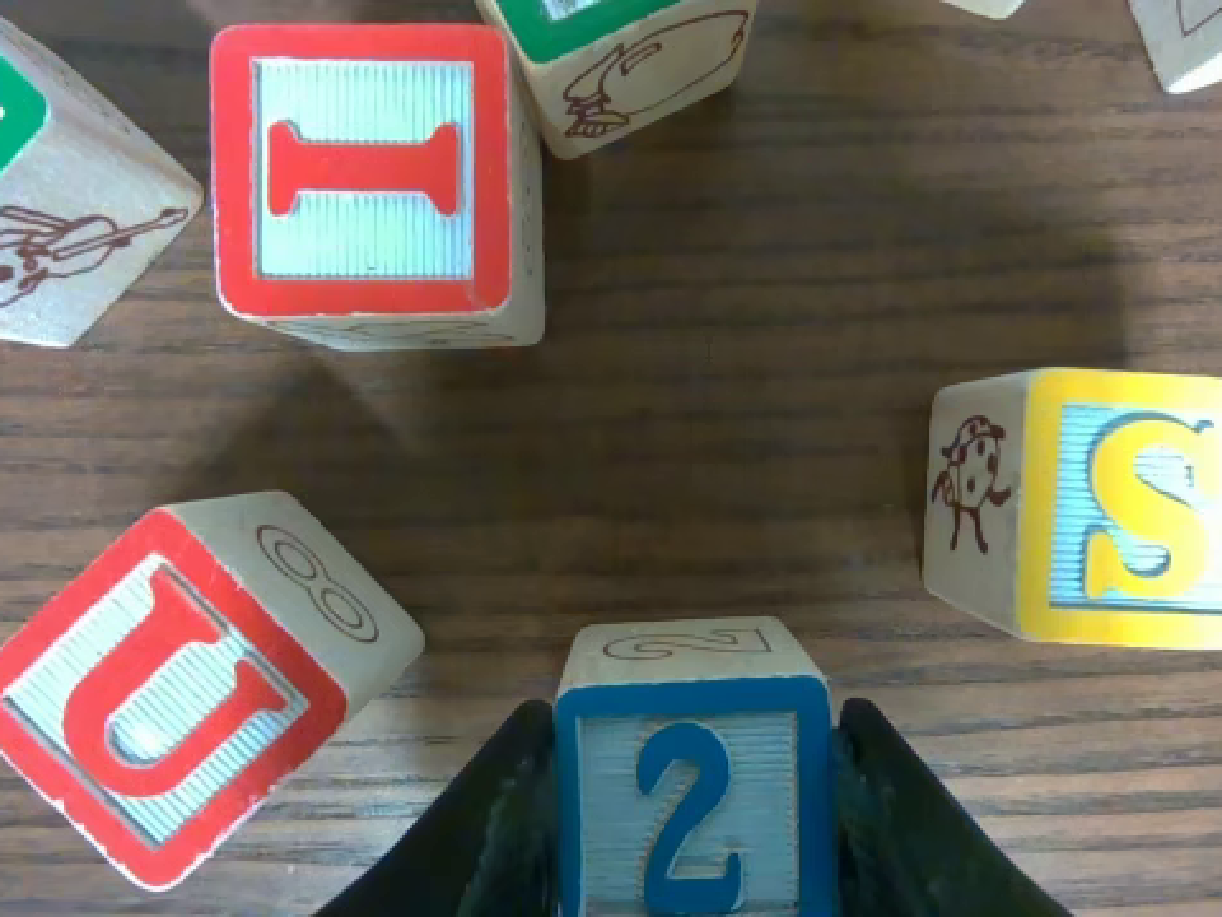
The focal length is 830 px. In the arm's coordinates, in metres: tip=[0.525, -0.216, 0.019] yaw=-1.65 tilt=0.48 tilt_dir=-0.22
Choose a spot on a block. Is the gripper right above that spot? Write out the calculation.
Block: at (225, 638)
Going straight down, the gripper lands at: (671, 752)
Gap right in the picture ≈ -0.046 m
Gap up in the picture ≈ 0.014 m
Picture right, in the arm's axes = (cos(yaw), sin(yaw)) = (cos(-1.65), sin(-1.65)) = (-0.079, -0.997)
Picture up, in the arm's axes = (-sin(yaw), cos(yaw)) = (0.997, -0.079)
Move = gap right · picture right + gap up · picture up = -0.046 · (-0.079, -0.997) + 0.014 · (0.997, -0.079) = (0.018, 0.045) m
Target = tip + move = (0.525, -0.216) + (0.018, 0.045) = (0.543, -0.171) m
Length of the move = √(0.018² + 0.045²) = 0.048 m
Lined up (within 0.02 m)? 0.048 ≥ 0.02, so no
